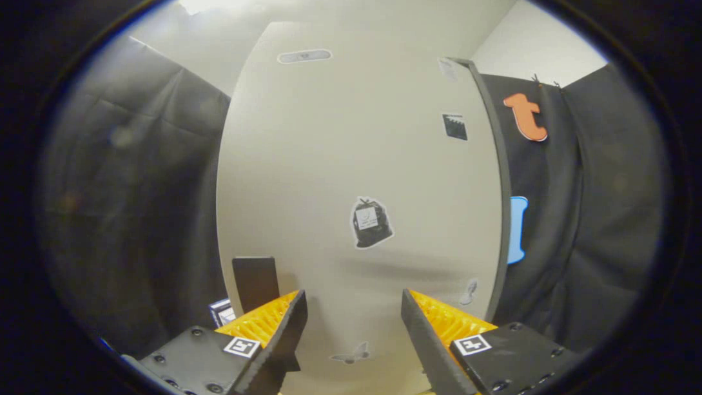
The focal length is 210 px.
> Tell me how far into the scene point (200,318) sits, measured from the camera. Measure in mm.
535 millimeters
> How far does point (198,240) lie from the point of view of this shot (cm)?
66.9 centimeters
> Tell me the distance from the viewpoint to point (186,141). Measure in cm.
60.1 centimeters
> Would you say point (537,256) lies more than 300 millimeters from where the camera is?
yep
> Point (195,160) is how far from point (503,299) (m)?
1.361 meters
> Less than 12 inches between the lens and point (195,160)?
nope
